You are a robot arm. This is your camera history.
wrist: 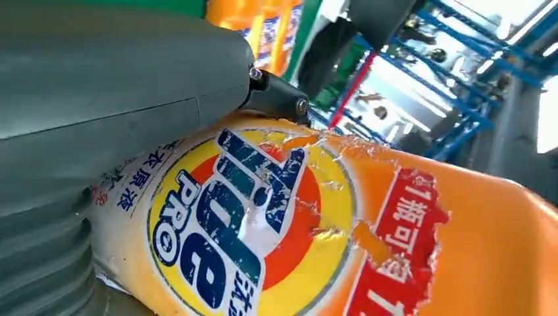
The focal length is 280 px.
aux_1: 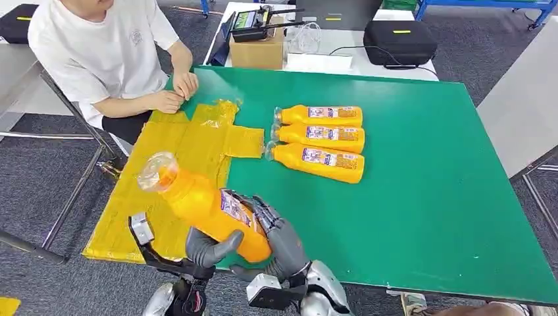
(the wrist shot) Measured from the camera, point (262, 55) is 491 millimetres away.
